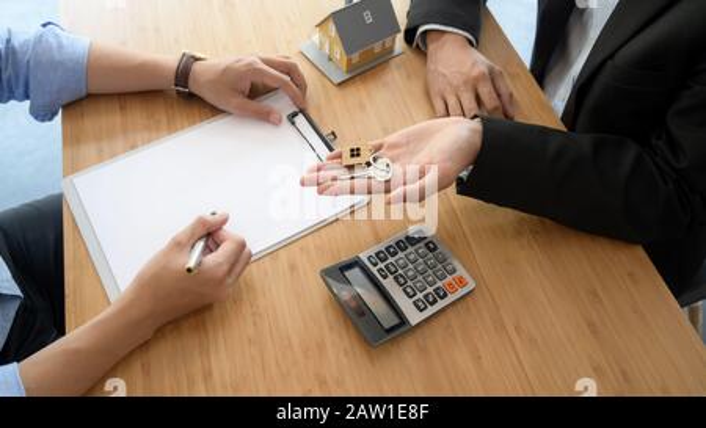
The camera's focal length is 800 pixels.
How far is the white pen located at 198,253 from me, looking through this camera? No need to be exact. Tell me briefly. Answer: 77 cm from the camera.
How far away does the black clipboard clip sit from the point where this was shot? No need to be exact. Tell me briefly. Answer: Close to 88 cm.
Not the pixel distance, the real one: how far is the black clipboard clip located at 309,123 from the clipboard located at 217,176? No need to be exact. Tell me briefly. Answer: 12 cm
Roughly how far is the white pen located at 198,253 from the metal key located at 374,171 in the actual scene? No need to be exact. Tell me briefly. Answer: Roughly 19 cm in a straight line.
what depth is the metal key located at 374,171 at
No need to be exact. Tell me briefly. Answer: Roughly 81 cm.
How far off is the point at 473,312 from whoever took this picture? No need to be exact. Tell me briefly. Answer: 77 cm or so.
